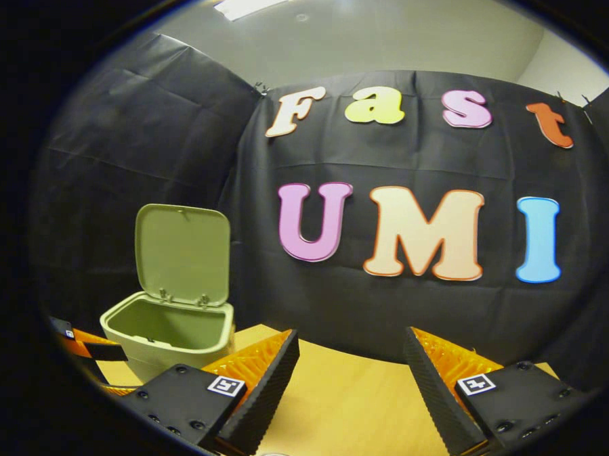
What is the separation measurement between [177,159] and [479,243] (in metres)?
1.14

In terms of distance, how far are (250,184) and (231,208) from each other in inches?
5.69

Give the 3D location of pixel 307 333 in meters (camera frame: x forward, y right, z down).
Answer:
(0.653, -0.004, 0.387)

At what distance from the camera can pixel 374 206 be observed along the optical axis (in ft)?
1.99

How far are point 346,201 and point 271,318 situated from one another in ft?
1.71

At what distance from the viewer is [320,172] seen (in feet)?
2.36

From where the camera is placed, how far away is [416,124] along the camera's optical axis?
0.62 meters

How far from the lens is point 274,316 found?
726mm

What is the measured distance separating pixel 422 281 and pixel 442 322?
0.14 meters

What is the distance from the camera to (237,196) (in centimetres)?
86.9

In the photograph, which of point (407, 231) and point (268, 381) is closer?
point (268, 381)

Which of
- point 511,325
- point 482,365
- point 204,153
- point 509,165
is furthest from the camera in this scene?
point 204,153

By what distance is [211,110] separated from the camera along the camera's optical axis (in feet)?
2.79

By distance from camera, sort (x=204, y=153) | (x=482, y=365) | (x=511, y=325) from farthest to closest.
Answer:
1. (x=204, y=153)
2. (x=511, y=325)
3. (x=482, y=365)

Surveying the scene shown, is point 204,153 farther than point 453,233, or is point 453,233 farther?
point 204,153

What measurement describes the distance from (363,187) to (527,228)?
501mm

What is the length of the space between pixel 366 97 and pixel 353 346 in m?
1.04

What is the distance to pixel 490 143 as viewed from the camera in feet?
1.57

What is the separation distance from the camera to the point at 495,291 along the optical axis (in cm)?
38.6

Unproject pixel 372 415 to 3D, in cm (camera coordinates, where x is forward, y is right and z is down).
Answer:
(26.8, 10.7, 41.0)

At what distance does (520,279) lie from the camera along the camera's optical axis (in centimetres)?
35.2

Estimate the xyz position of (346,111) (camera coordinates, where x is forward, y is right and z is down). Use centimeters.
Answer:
(76.4, 13.9, -52.4)
